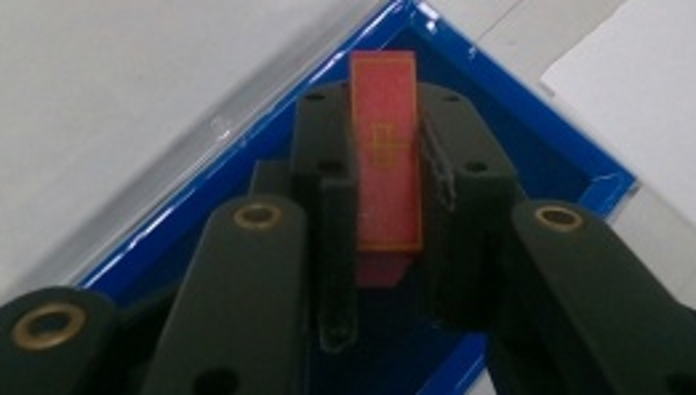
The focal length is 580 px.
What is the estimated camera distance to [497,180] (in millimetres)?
84

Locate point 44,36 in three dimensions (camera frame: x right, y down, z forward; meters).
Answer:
(-0.090, -0.048, 0.168)

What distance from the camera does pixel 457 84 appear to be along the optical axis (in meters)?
0.160

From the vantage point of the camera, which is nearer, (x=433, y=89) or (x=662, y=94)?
(x=433, y=89)

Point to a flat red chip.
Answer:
[385,172]

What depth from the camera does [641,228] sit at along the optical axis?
0.166 metres

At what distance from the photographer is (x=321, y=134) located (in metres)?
0.098

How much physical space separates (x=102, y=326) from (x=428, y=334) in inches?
3.55

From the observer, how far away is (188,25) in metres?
0.173

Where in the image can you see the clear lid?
(38, 68)

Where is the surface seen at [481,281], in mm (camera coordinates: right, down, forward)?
(20, 13, 90)

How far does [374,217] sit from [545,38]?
0.112 meters

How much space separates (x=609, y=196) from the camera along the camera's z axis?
0.152 m

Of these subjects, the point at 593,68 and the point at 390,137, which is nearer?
the point at 390,137

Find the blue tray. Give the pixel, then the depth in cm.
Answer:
(556, 153), 15.5 cm

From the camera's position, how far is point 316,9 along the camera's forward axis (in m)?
0.179

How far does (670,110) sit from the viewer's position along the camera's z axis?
0.178 m

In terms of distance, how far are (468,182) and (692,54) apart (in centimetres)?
14.4

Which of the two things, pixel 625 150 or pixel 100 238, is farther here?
pixel 625 150

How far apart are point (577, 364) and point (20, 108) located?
160mm
